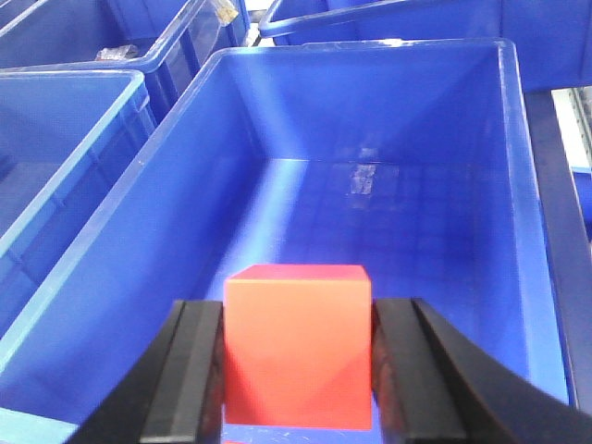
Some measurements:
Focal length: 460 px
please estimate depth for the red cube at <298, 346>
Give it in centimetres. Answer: About 11.2 cm from the camera.
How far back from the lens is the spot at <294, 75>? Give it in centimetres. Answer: That's 58.0 cm.
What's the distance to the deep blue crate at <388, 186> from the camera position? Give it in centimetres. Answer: Roughly 60.7 cm from the viewpoint.
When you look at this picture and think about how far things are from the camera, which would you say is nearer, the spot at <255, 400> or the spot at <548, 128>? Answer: The spot at <255, 400> is the nearer one.
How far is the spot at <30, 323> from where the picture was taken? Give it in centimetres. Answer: That's 32.6 cm.
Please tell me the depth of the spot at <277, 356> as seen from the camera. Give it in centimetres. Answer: It's 11.3 cm away.
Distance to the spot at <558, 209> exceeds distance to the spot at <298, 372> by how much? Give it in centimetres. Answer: Roughly 41.1 cm farther from the camera.
